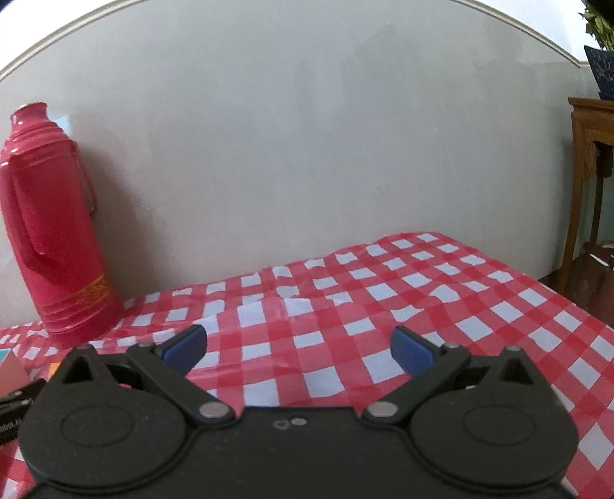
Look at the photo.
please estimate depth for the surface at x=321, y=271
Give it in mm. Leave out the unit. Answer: 432
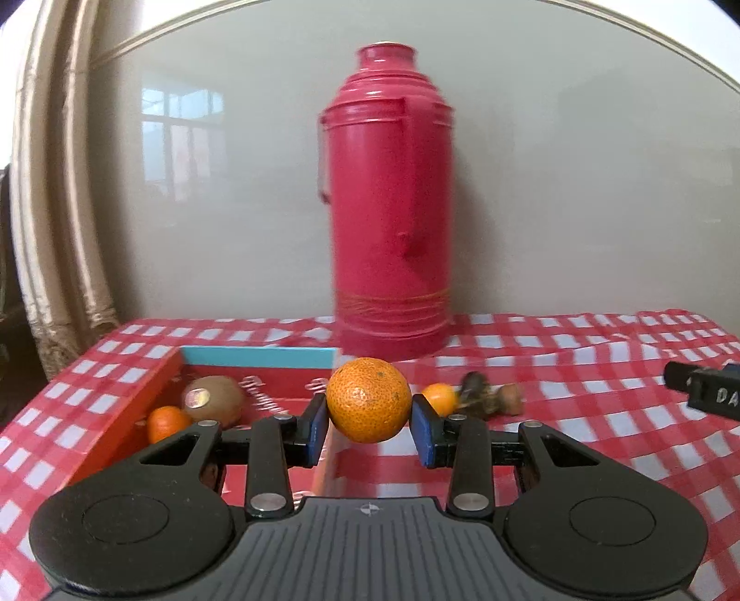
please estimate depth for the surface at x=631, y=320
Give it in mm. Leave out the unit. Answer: 459
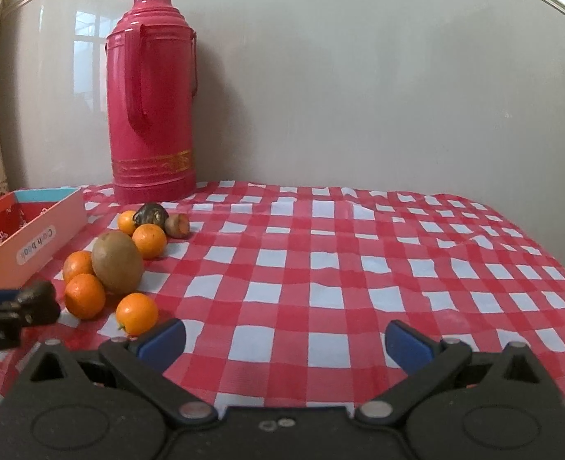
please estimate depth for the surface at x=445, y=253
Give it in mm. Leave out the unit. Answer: 338
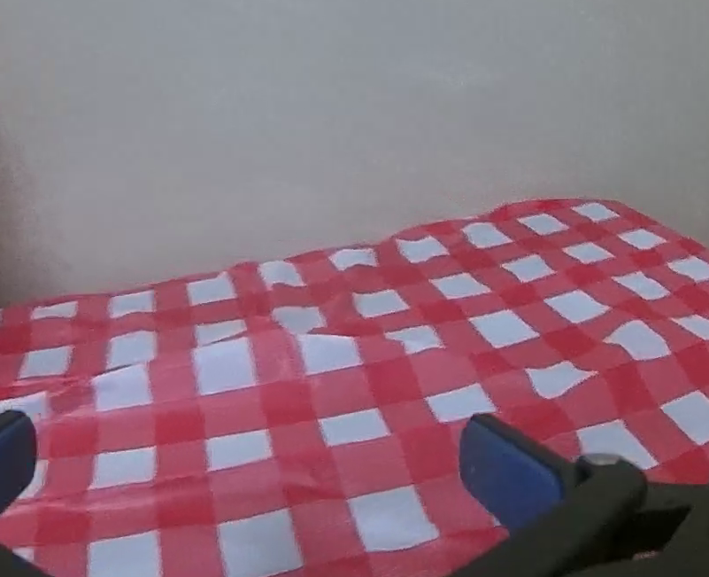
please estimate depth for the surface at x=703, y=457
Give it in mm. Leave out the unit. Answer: 274
